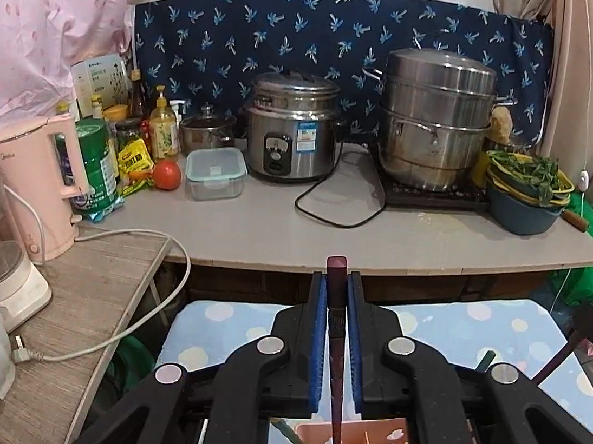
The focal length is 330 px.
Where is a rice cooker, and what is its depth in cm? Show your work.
Position in the image: (291, 110)
Edge pixels: (247, 126), (337, 127)
Span in pixels = √((337 - 247)² + (127 - 126)²) = 90 px
True span ≈ 23.0 cm
Distance = focal length × true span / span in pixels = 330 × 23.0 / 90 = 84.3 cm
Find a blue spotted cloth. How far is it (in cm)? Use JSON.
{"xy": [523, 337], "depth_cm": 47.8}
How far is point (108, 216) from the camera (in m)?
0.633
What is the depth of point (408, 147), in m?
0.758
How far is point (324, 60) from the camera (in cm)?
98.3
